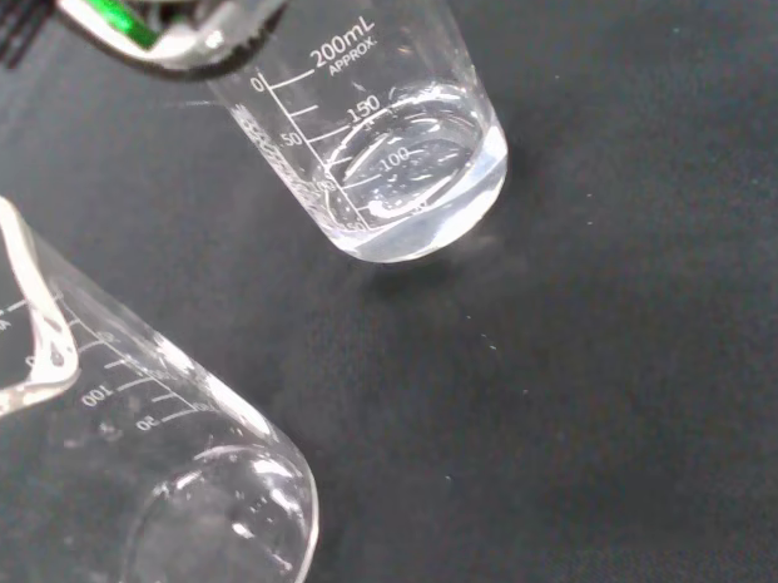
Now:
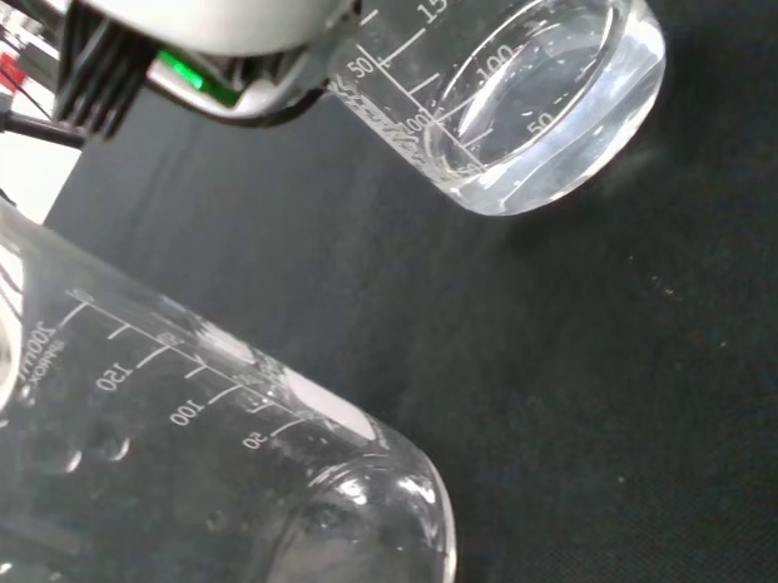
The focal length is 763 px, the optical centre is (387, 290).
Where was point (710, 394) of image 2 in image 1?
[514, 425]
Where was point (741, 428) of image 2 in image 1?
[531, 451]
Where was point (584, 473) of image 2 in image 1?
[422, 472]
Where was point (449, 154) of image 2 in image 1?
[341, 211]
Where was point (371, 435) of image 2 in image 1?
[267, 431]
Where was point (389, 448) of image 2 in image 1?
[278, 441]
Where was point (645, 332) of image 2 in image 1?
[474, 375]
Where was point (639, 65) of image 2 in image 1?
[491, 168]
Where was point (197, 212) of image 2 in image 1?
[44, 182]
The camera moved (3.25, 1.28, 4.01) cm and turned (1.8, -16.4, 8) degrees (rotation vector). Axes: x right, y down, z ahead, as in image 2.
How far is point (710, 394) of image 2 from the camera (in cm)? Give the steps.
In image 1: (514, 425)
Lens distortion: small
Without the rotation = (514, 425) rotated by (-1.8, 16.4, -8) degrees = (780, 427)
Shift in x = 780 - 710 = 70 px
Pixels from centre = 780 - 387 = 393 px
Depth = (focal length * move right - pixels from centre * move ahead) / shift = (763 * 3.25 - 393 * 4.01) / 70 = (2479.75 - 1575.93) / 70 = 903.82 / 70 = 12.9 cm
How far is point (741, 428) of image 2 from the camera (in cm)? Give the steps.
In image 1: (531, 451)
Lens distortion: small
Without the rotation = (531, 451) rotated by (-1.8, 16.4, -8) degrees = (805, 455)
Shift in x = 805 - 741 = 64 px
Pixels from centre = 805 - 387 = 418 px
Depth = (focal length * move right - pixels from centre * move ahead) / shift = (763 * 3.25 - 418 * 4.01) / 64 = (2479.75 - 1676.18) / 64 = 803.57 / 64 = 12.6 cm
